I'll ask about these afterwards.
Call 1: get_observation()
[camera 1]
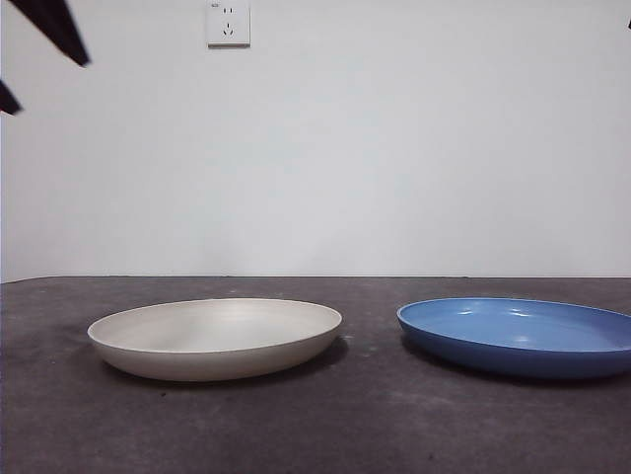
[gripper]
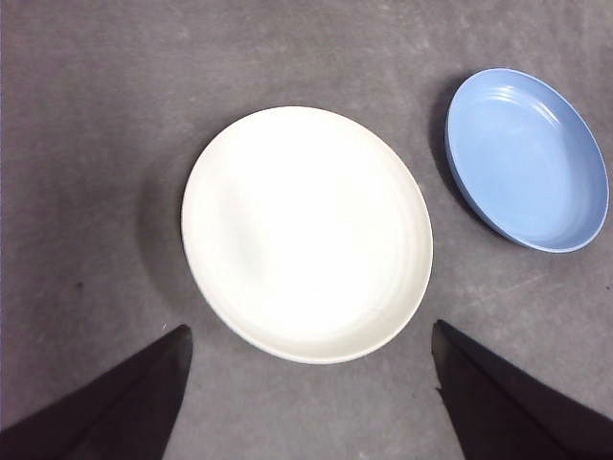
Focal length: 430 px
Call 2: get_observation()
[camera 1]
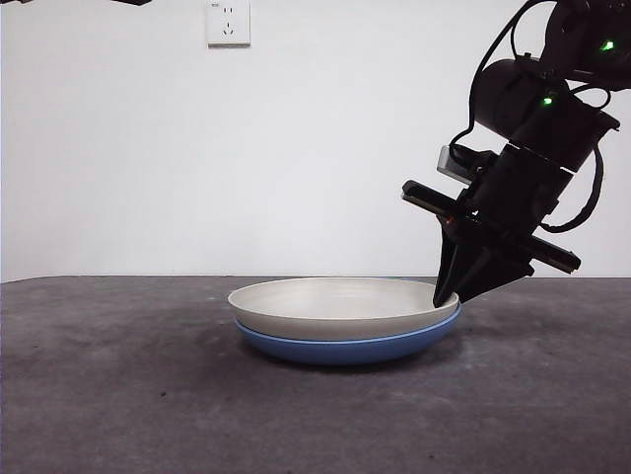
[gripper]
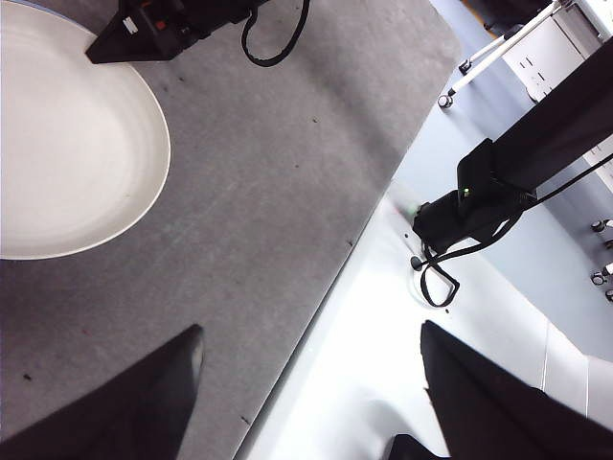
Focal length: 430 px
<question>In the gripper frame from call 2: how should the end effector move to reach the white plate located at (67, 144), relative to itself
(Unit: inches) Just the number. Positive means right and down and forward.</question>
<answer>(-7.6, -0.6, 9.4)</answer>
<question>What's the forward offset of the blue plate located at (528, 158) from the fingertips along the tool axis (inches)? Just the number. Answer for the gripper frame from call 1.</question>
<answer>14.2</answer>
